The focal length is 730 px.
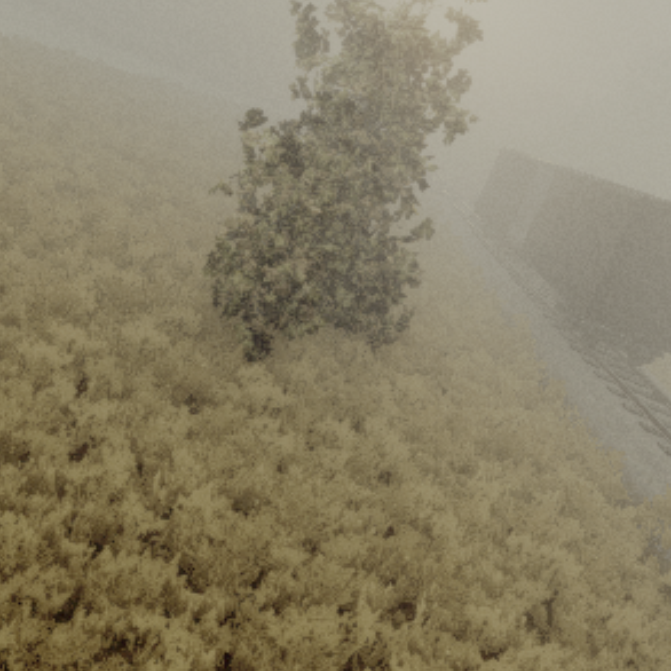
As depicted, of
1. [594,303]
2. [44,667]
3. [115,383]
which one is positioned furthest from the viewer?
[594,303]

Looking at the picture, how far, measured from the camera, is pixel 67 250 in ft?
42.2

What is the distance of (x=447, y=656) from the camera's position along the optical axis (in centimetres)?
778

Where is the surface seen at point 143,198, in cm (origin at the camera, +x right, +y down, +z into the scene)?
(-455, -339, 1781)

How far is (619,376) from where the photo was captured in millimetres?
20217

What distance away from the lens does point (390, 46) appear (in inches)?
483

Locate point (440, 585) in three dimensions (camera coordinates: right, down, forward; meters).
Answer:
(1.19, 2.62, 8.42)

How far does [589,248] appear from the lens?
69.1 feet

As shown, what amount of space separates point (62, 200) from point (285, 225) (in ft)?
19.8

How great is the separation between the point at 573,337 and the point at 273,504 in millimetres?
15949

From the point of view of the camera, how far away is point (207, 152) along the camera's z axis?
28.0m

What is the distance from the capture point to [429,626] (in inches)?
310

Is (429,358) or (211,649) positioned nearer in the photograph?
(211,649)

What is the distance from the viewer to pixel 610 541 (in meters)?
10.7

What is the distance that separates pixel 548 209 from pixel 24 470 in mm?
21924

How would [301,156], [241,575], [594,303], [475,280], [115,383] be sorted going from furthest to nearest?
[475,280] > [594,303] > [301,156] > [115,383] > [241,575]

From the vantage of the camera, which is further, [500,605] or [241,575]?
[500,605]

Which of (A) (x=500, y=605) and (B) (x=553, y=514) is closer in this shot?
(A) (x=500, y=605)

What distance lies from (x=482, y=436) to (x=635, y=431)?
5151mm

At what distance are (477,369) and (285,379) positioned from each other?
5.32 m

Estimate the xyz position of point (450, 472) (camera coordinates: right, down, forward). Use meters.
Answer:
(1.79, 2.00, 11.50)

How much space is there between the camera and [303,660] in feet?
22.2
